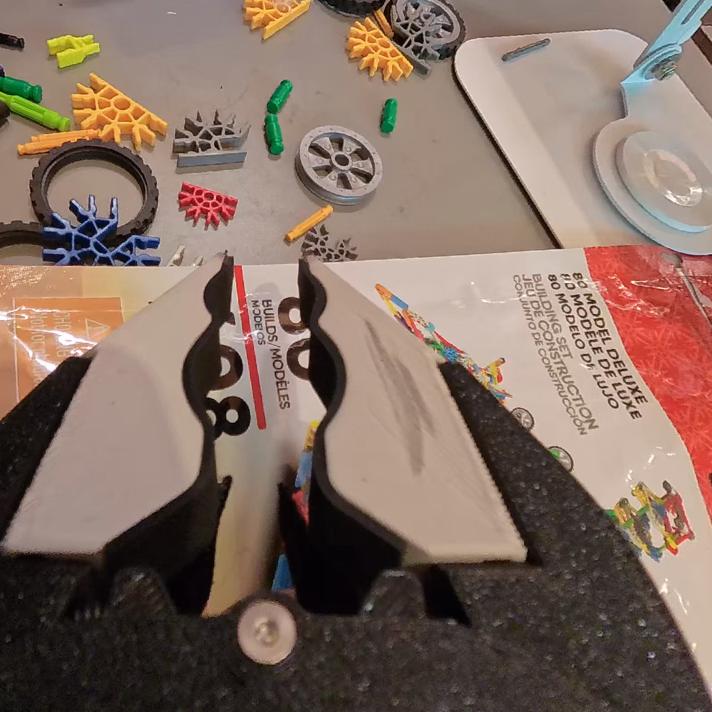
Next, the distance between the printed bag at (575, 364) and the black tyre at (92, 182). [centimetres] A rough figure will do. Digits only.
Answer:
20
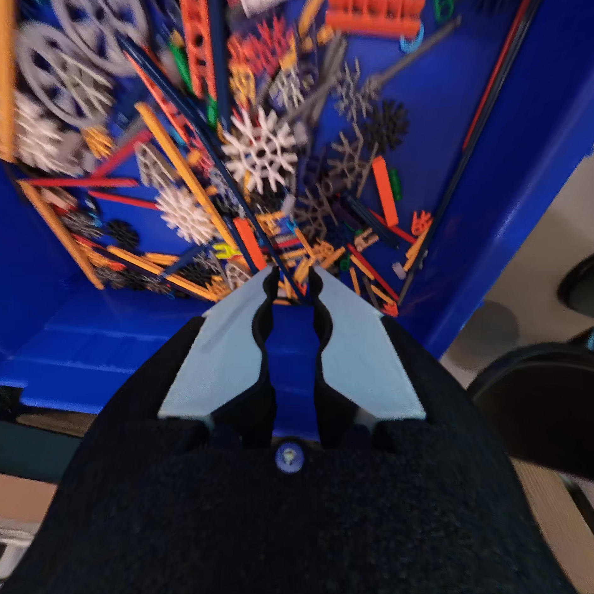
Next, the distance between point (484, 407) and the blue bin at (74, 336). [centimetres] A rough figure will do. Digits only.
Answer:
28
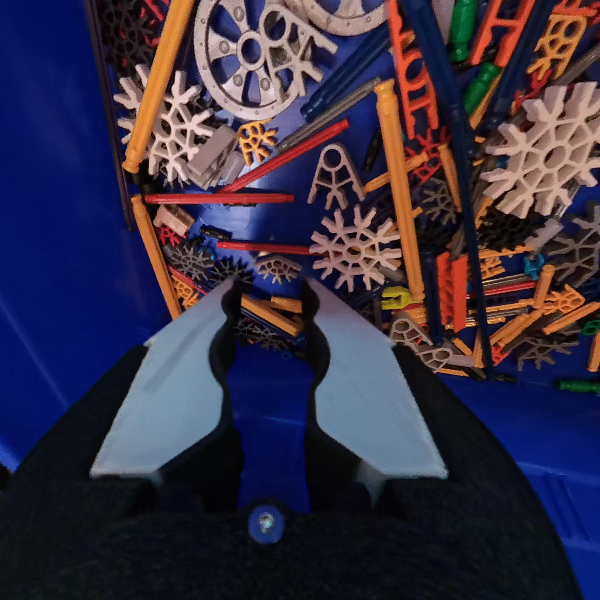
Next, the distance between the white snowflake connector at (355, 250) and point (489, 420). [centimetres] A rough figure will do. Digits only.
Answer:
11
